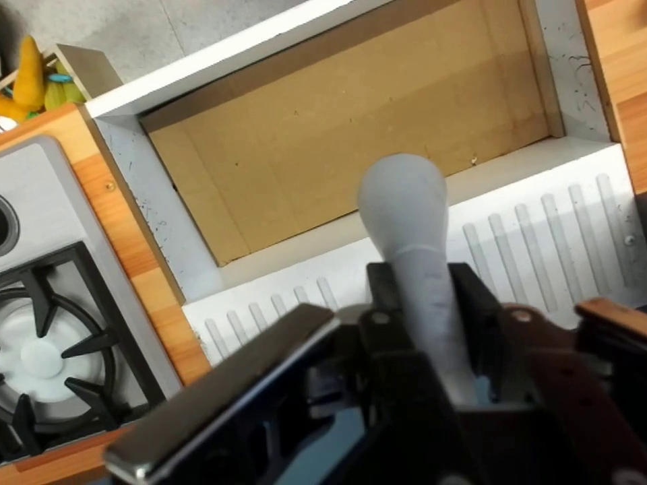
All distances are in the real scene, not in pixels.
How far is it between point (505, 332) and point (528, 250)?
0.794ft

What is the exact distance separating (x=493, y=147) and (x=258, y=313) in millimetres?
244

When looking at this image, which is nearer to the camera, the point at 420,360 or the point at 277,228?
the point at 420,360

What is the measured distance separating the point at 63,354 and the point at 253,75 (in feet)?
0.85

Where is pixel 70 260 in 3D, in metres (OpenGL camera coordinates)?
(-0.175, -0.012, -0.349)

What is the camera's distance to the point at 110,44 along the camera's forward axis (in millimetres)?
881

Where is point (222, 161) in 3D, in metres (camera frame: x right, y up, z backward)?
(-0.088, 0.071, -0.437)

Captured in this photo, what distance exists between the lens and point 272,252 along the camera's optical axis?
0.43 meters

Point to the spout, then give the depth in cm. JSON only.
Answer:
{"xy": [428, 310], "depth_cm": 14.5}

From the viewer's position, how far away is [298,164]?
437 millimetres

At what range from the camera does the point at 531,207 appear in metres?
0.34

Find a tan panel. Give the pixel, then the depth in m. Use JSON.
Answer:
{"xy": [329, 134], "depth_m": 0.428}

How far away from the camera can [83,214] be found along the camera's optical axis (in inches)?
13.76

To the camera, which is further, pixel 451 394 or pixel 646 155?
pixel 646 155

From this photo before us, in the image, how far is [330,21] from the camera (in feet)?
1.20

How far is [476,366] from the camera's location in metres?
0.14

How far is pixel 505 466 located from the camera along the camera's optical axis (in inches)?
3.21

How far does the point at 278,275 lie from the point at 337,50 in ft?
0.63

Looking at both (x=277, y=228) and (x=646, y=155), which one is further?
(x=277, y=228)
